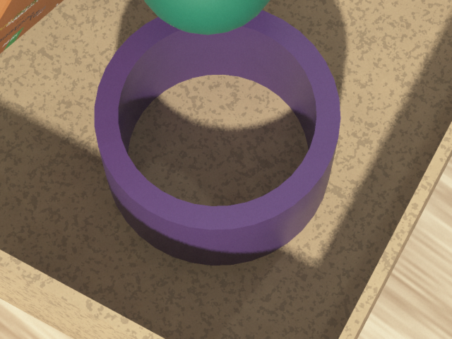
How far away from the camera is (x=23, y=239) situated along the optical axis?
0.506m

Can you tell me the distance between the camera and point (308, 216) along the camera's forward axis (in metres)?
0.497

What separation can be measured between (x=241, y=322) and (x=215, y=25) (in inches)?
4.77

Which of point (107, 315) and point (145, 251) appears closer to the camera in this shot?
point (107, 315)

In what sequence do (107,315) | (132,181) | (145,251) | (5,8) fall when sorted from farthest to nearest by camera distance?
(145,251), (132,181), (107,315), (5,8)

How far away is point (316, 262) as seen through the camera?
19.78 inches

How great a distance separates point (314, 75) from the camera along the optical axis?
47.9 cm

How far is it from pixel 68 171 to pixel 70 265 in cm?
4.1

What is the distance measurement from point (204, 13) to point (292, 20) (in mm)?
100

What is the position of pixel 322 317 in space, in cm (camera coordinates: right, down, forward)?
(3.9, 5.9, 49.4)

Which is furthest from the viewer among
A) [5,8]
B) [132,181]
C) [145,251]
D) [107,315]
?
[145,251]

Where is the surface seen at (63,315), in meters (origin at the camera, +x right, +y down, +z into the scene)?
(-0.060, 0.054, 0.454)

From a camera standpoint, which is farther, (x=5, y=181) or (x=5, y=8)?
(x=5, y=181)

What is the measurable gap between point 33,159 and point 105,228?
44 millimetres

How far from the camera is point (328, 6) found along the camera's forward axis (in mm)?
543

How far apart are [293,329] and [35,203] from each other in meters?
0.118

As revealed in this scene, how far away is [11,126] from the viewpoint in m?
0.523

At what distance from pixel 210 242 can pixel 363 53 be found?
4.71 inches

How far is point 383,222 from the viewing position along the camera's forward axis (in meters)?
0.508

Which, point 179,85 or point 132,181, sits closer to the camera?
point 132,181

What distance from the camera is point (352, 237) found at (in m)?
0.506

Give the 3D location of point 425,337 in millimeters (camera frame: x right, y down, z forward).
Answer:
(80, 67, 494)

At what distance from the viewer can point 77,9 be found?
1.780 ft
